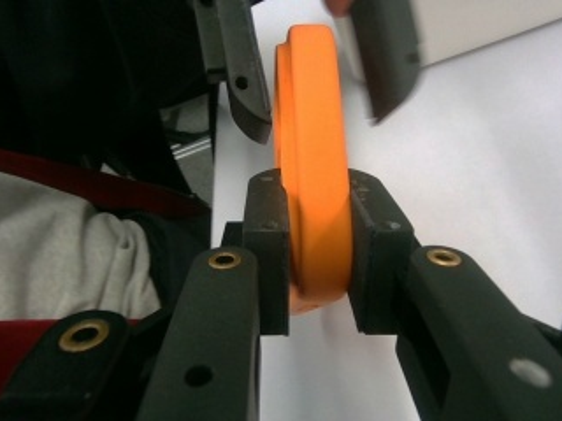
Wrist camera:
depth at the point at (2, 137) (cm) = 31.2
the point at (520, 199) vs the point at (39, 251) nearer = point at (520, 199)
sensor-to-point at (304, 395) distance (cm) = 21.4
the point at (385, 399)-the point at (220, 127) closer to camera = point at (385, 399)
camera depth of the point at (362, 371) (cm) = 21.0
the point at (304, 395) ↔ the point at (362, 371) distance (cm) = 3.6
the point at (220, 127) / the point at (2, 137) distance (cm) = 18.3
